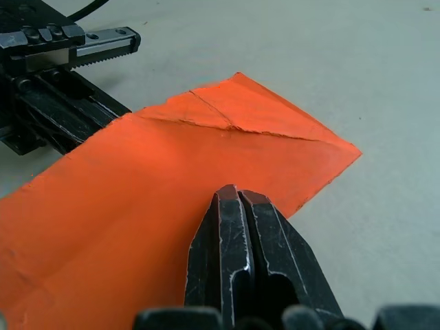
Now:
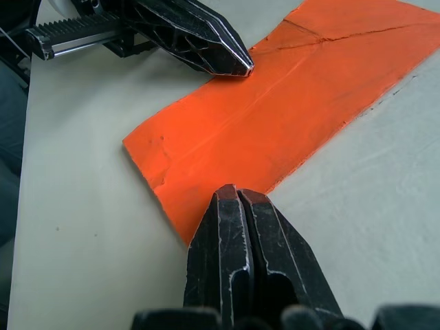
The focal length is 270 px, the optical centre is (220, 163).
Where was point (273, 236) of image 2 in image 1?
on the gripper
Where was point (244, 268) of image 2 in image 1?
on the gripper
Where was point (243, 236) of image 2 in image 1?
on the gripper
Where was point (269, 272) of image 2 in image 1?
on the gripper
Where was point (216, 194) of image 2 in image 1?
on the gripper
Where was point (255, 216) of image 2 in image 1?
on the gripper
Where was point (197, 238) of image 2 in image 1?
on the gripper
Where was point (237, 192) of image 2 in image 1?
on the gripper
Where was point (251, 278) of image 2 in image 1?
on the gripper
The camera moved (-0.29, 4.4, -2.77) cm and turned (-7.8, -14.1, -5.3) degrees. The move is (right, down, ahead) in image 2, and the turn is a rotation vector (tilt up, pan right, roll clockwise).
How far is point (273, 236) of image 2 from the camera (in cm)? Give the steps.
In image 1: it moves with the camera, so can't triangulate
Depth ~ 6.7 cm
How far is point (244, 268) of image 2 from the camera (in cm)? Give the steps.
In image 1: it moves with the camera, so can't triangulate
Depth ~ 5.8 cm
